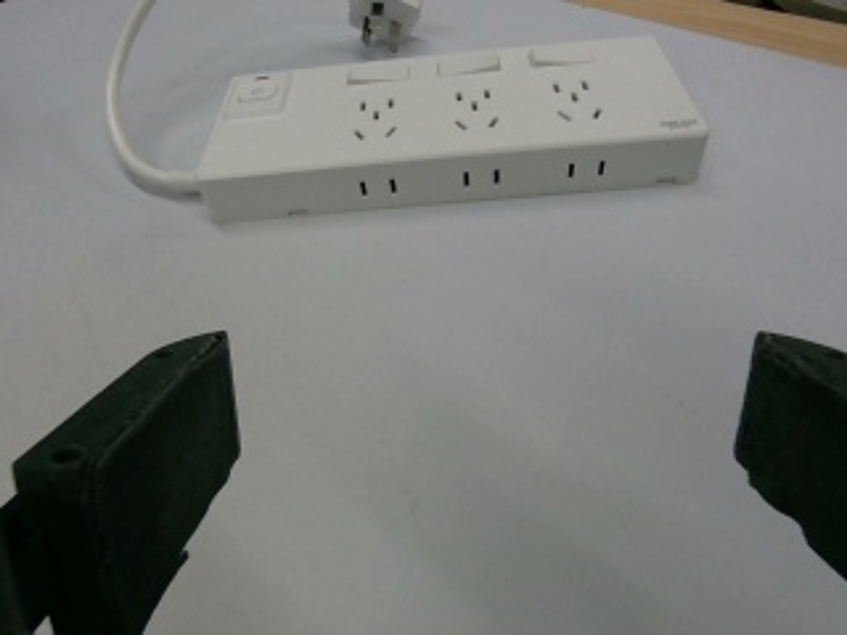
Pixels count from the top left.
How long is the power strip at (559, 117) physically? ~20.8 centimetres
Give the depth of the power strip at (559, 117) relative to the camera. ~24.3 centimetres
